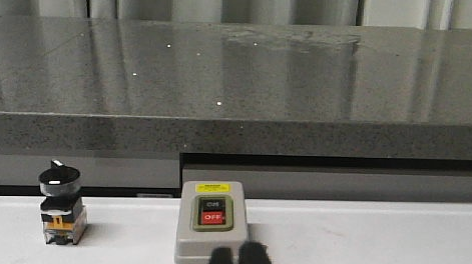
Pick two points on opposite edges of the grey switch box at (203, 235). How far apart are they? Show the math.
Actual span ≈ 5.8 cm
Endpoints: (175, 235), (249, 235)
Span in pixels = 249 - 175 = 74 px
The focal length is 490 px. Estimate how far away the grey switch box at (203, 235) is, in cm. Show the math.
Depth = focal length · actual span / span in pixels = 490 · 5.8 / 74 = 38.4 cm
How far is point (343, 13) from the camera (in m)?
1.105
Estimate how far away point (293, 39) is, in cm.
91.7
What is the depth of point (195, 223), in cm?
40.0
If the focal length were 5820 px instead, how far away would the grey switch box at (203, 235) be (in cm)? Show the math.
Depth = focal length · actual span / span in pixels = 5820 · 5.8 / 74 = 456.2 cm
